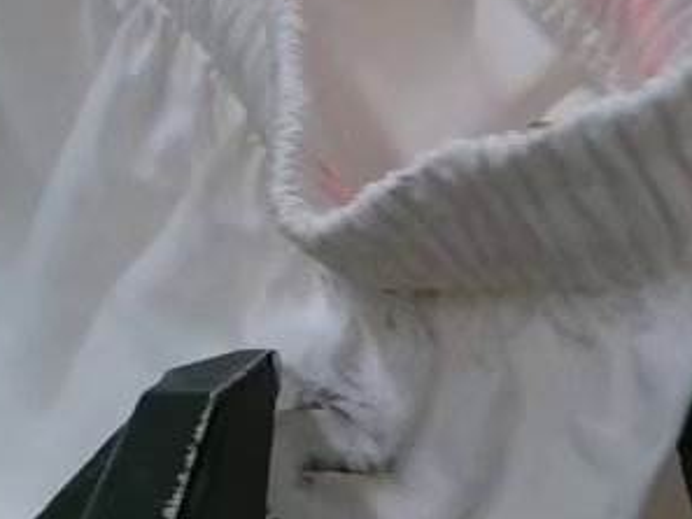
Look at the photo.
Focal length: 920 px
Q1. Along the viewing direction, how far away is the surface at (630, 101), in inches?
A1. 2.8 in

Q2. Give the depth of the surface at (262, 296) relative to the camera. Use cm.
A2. 12.6 cm

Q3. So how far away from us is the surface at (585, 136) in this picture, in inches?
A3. 2.9 in

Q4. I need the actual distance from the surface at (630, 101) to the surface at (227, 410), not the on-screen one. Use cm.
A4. 4.1 cm

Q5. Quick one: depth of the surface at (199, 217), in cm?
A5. 13.2 cm

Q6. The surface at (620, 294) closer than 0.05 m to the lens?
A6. no

